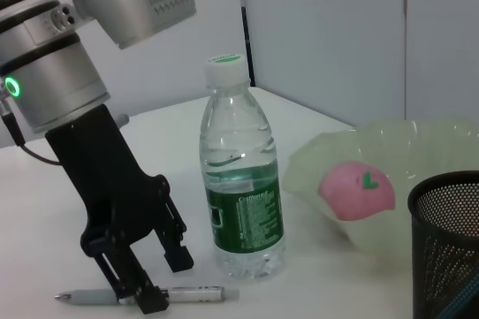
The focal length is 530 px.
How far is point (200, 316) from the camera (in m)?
0.404
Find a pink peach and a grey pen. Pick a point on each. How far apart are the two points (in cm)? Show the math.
Pink peach: pixel (357, 186), depth ≈ 45.6 cm
Grey pen: pixel (193, 294), depth ≈ 41.8 cm
Gap in the image plane ≈ 15.7 cm
Depth gap = 45.6 − 41.8 = 3.8 cm
Total distance = √(gap in the image plane² + depth gap²) = √(15.7² + 3.8²) = 16.2 cm
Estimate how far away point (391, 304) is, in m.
0.396
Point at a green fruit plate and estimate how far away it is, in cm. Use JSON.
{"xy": [463, 153], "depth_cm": 53.2}
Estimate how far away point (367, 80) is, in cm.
68.2
